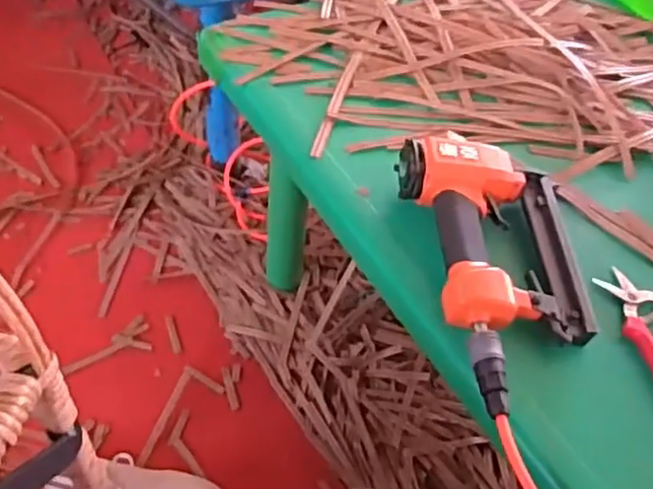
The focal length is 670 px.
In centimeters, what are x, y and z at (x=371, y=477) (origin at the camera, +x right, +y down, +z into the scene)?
(6.7, 34.8, 97.1)

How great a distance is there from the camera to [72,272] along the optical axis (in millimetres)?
1162

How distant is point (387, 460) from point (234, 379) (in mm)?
273

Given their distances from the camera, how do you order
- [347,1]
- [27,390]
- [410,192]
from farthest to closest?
[347,1] > [410,192] > [27,390]

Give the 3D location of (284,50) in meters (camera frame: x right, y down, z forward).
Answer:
(-0.050, -0.232, 0.826)

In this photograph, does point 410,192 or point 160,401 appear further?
point 160,401

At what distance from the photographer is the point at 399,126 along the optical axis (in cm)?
77.0

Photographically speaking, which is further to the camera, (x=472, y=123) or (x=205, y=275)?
(x=205, y=275)

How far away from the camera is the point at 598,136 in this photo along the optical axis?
76.9 centimetres

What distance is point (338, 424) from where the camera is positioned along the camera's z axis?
101.5cm

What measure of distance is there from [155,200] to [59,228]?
0.575ft

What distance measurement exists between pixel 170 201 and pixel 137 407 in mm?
418

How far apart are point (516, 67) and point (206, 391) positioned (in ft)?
2.12

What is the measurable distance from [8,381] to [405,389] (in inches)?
30.15

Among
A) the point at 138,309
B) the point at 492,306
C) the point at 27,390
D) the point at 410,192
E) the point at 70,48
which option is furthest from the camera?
the point at 70,48

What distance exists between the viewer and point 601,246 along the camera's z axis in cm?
67.9

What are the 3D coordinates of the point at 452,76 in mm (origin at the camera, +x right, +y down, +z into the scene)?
(154, -203, 825)

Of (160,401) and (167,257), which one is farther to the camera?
(167,257)

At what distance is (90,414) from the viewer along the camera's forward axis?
1002 mm

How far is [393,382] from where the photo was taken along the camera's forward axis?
1060 millimetres

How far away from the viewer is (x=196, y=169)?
1.33 meters

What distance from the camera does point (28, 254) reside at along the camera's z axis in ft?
3.89

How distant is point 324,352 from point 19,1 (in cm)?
120.5
